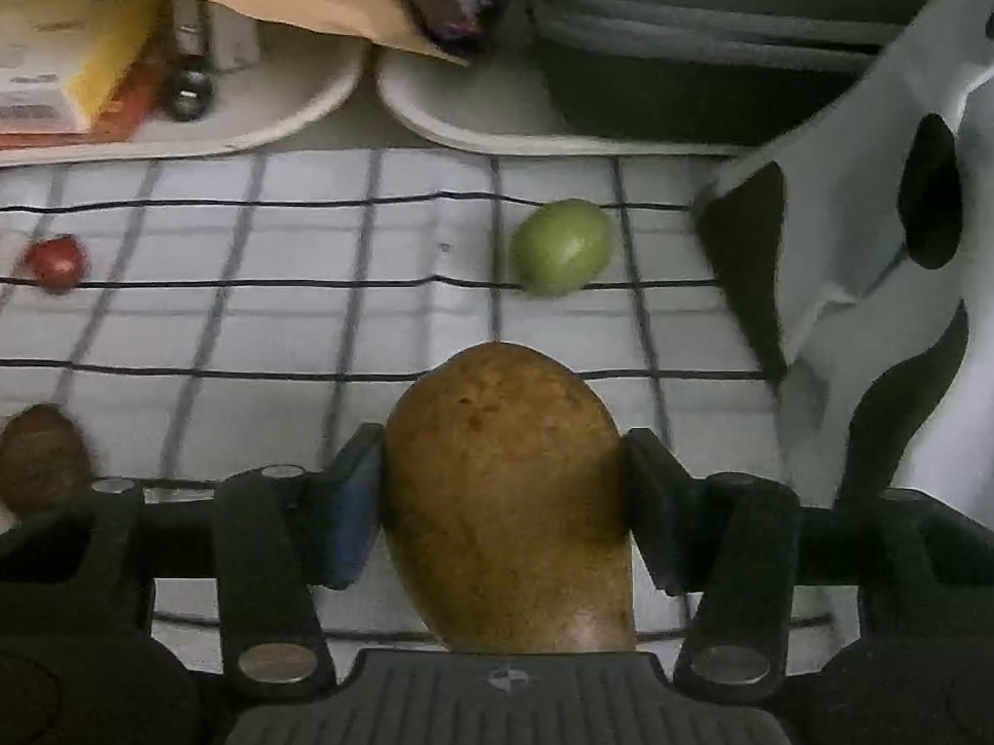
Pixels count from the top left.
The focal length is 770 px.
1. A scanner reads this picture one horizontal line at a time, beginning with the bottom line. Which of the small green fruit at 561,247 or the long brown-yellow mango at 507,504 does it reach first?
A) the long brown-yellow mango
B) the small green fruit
A
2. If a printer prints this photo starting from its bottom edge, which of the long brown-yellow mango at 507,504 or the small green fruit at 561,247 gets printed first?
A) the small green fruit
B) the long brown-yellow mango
B
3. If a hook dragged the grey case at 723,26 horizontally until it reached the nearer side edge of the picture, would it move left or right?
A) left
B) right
B
